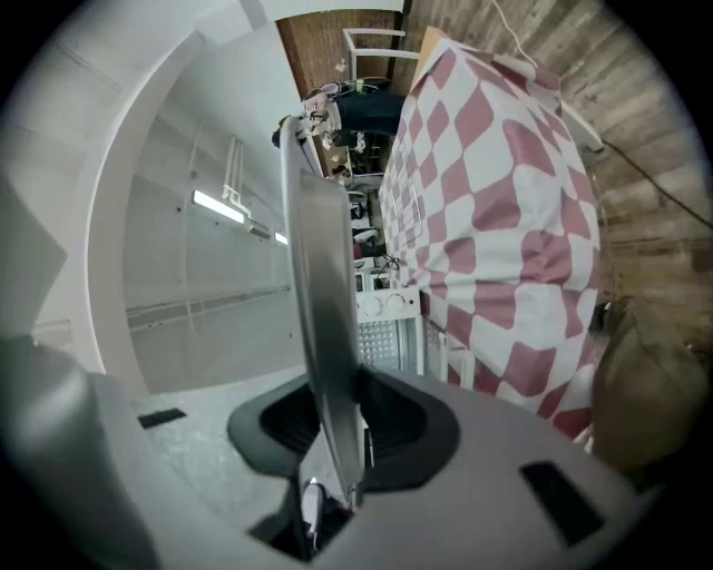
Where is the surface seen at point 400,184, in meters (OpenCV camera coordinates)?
(0.186, -0.365, 0.531)

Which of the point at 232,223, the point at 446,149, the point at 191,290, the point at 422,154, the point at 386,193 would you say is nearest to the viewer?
the point at 446,149

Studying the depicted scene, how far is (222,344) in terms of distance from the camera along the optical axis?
9.002 ft

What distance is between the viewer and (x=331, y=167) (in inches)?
144.54

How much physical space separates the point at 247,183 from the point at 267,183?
64.2 cm

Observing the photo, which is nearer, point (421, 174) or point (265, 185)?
point (421, 174)

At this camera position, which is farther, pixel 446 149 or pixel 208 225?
pixel 208 225

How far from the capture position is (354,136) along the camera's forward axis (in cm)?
254.3

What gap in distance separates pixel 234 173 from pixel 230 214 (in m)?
0.771

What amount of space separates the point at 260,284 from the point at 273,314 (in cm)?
116.7

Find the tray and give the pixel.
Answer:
(324, 267)

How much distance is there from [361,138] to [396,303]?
3395 mm

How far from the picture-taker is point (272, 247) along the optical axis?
5161mm

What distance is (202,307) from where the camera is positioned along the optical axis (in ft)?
7.587

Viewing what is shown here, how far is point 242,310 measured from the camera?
11.643 ft

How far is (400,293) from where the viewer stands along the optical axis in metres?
0.445

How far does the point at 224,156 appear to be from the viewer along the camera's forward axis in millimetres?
2359

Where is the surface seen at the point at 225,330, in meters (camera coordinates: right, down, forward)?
(-2.479, 0.885, 2.914)
